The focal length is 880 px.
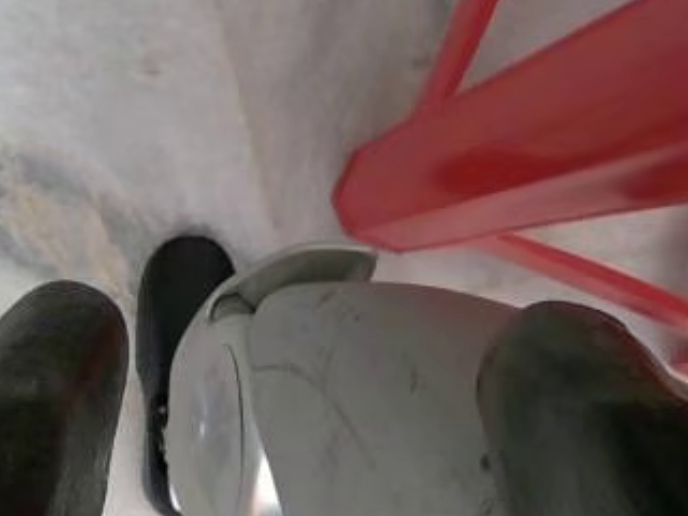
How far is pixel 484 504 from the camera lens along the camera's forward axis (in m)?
0.107

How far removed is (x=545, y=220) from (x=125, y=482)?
1.165 ft

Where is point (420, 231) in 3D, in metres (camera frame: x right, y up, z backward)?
(0.045, 0.016, -0.547)

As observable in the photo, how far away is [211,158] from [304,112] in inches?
2.89

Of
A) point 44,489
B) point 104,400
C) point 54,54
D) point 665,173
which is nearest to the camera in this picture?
point 44,489

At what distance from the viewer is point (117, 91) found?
1.974 feet

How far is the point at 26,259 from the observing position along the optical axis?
0.592 metres

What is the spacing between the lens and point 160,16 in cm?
60.7

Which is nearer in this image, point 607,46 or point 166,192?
point 607,46

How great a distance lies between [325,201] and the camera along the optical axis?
0.634 m

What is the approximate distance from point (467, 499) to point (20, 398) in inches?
2.41

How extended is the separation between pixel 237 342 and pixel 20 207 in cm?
38.0

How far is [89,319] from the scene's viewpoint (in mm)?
91

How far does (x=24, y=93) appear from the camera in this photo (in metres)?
0.589

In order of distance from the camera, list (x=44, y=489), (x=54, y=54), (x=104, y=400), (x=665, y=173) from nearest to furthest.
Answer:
(x=44, y=489), (x=104, y=400), (x=665, y=173), (x=54, y=54)

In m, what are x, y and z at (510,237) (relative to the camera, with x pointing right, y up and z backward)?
(0.096, 0.011, -0.529)

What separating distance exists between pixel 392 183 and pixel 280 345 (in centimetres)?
34.2

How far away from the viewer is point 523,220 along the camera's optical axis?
1.465ft

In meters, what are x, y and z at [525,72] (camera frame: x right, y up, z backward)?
(0.082, 0.085, -0.418)

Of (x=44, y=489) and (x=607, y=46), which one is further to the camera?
(x=607, y=46)

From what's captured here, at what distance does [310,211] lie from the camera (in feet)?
2.072

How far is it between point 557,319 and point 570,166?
0.291 meters
